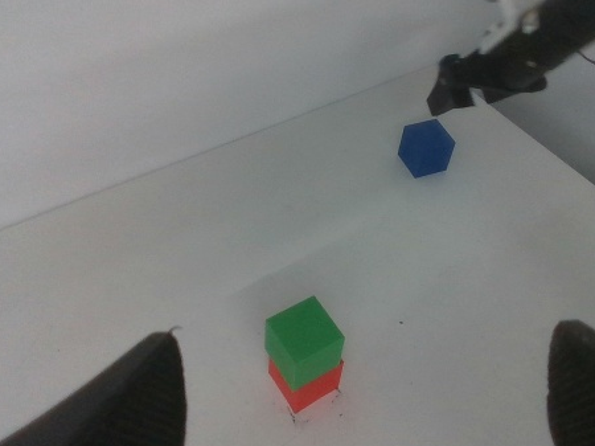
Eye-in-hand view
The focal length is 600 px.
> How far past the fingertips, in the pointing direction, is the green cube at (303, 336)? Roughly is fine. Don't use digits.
thirty-three centimetres
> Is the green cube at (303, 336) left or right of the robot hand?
left
